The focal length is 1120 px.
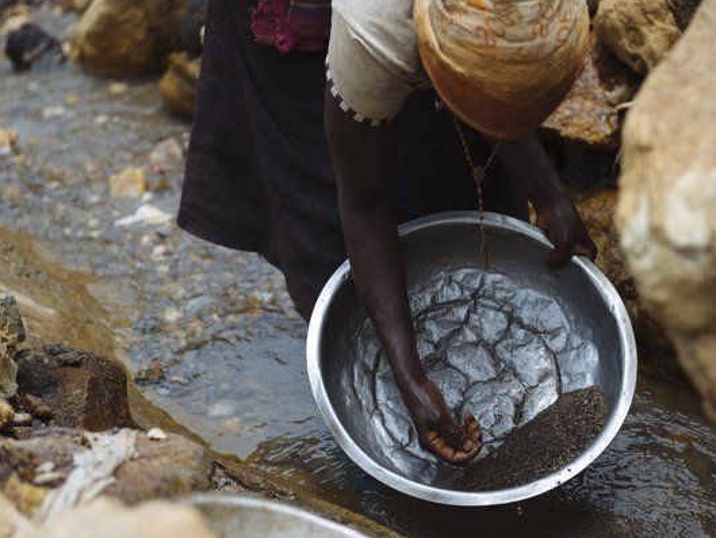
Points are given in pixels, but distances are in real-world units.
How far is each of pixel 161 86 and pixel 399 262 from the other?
3150 mm

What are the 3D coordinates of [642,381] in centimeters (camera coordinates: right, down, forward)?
(96, 38, 375)

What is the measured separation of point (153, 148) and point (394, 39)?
10.7 ft

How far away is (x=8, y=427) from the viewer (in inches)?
112

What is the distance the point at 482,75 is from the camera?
217 centimetres

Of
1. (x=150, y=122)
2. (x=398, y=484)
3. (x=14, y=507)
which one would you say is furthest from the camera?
(x=150, y=122)

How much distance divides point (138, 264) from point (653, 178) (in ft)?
10.6

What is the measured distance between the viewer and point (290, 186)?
340 centimetres

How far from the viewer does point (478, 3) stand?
2.12 metres

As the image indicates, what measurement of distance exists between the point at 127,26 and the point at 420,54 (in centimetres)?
406

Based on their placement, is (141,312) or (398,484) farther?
(141,312)

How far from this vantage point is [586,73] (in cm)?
398

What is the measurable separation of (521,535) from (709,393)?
1410mm

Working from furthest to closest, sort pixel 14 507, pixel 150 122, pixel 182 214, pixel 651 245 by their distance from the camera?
pixel 150 122 → pixel 182 214 → pixel 14 507 → pixel 651 245

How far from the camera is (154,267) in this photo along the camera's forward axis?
4.60m

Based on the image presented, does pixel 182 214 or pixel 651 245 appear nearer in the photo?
pixel 651 245

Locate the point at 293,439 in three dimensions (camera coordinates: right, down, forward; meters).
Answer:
(-0.21, 0.56, 3.68)

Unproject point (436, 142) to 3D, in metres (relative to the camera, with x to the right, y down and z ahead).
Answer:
(0.23, -0.37, 3.25)

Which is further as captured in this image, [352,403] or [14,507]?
[352,403]

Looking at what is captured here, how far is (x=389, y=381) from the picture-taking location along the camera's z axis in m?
3.24

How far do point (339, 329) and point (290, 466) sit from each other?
56 centimetres

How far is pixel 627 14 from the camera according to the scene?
377 centimetres

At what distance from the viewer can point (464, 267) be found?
132 inches
